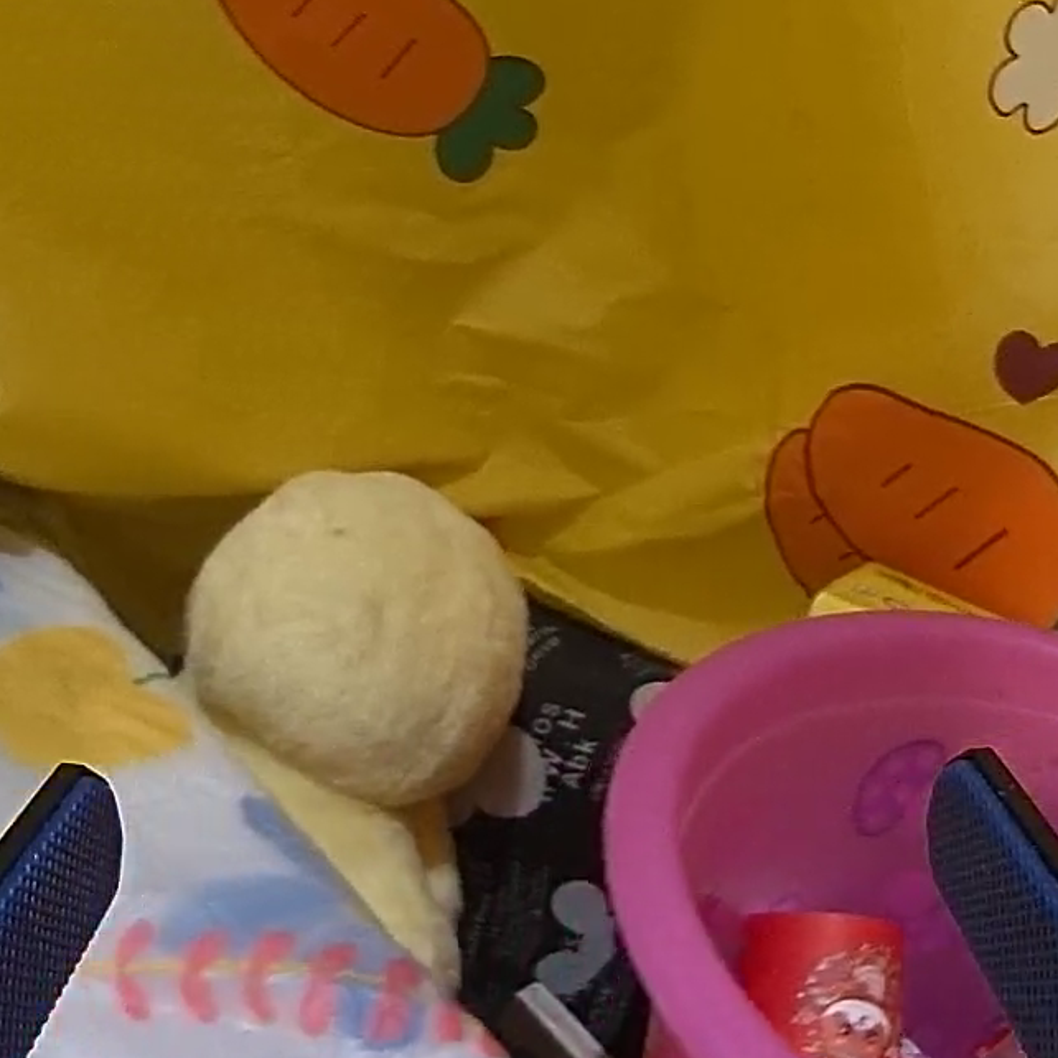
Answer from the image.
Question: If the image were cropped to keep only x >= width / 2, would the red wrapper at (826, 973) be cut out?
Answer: no

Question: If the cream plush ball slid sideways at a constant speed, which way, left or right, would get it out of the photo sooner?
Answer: left

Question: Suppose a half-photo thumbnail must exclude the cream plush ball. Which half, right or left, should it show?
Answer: right

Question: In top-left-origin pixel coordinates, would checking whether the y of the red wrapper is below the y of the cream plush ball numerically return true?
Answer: no

